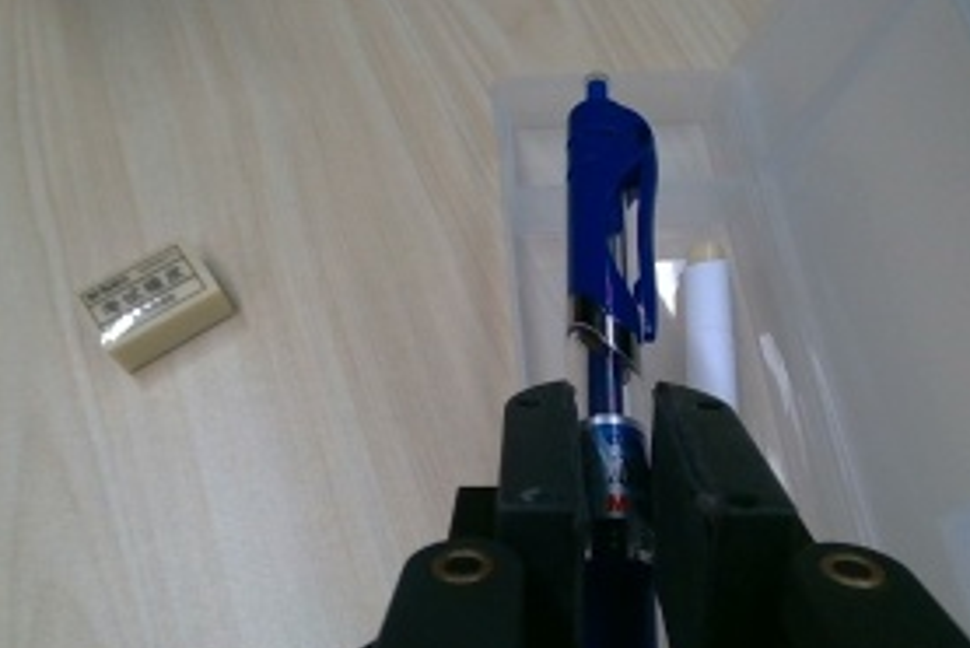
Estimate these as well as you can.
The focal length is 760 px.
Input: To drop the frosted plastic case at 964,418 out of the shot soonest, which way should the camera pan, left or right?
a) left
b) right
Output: a
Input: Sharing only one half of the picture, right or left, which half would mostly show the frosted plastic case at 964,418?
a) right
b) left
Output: a
